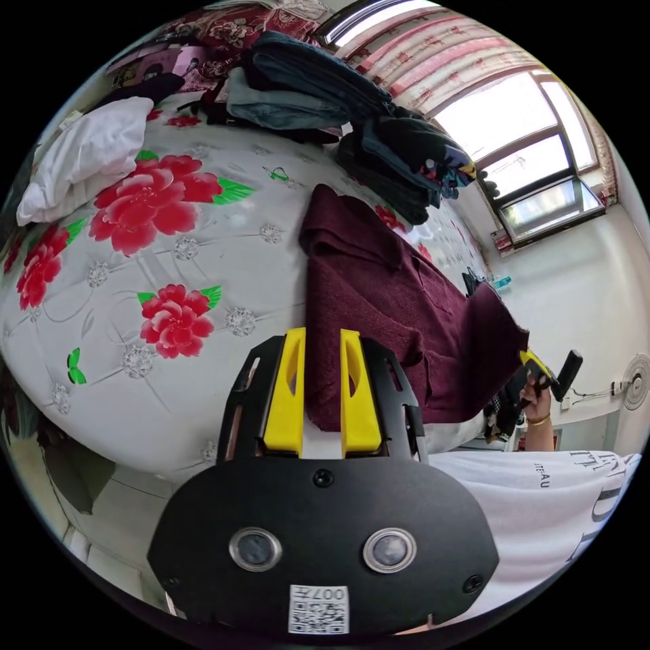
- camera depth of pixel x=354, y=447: 6 centimeters.
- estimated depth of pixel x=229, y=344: 21 centimeters.
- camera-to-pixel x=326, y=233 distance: 30 centimeters.
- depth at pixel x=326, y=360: 24 centimeters.
